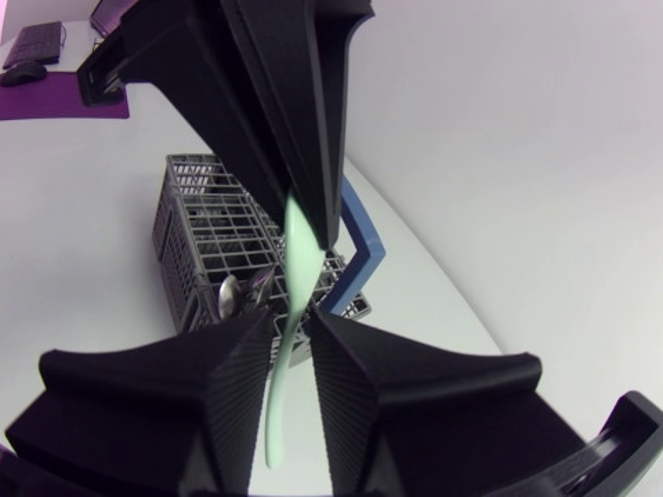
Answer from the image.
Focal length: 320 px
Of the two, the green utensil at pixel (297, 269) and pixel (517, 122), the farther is pixel (517, 122).
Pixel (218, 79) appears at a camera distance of 0.07 m.
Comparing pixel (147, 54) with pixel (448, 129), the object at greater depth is pixel (448, 129).
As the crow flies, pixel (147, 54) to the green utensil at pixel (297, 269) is 0.08 m.
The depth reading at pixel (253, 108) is 0.08 m.
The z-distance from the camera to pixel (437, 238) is 0.72 m.
